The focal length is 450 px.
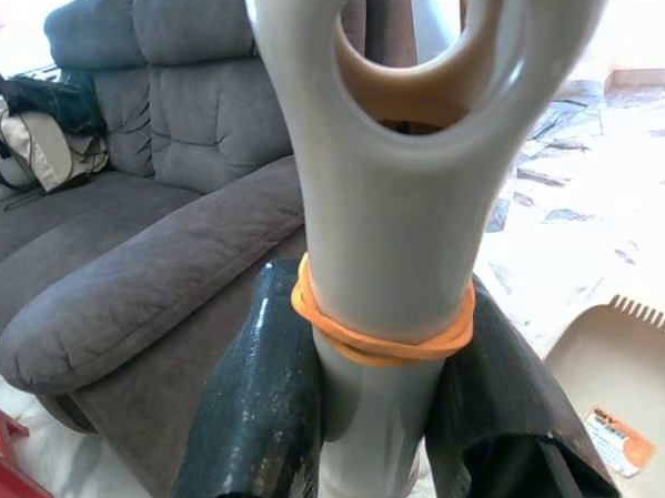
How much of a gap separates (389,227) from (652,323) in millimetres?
474

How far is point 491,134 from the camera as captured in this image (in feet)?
0.216

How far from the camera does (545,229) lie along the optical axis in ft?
4.724

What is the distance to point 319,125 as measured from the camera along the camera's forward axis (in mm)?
66

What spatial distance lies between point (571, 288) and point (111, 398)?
1.099 meters

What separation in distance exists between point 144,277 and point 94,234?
17.46 inches

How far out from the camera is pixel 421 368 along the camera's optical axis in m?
0.063

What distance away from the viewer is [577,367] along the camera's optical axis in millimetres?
484

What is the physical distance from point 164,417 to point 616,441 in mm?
580

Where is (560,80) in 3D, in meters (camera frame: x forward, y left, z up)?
(0.064, -0.033, 0.024)

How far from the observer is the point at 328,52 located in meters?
0.060

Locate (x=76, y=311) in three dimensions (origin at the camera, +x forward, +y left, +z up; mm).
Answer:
(596, 339, -82)

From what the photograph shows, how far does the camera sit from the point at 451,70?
70mm

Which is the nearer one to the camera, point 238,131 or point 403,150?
point 403,150

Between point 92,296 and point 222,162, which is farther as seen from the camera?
point 222,162

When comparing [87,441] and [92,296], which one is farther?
[87,441]

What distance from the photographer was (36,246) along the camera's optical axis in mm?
1027

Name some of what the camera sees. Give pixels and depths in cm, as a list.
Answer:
- broom handle (386, 207): 6.9 cm
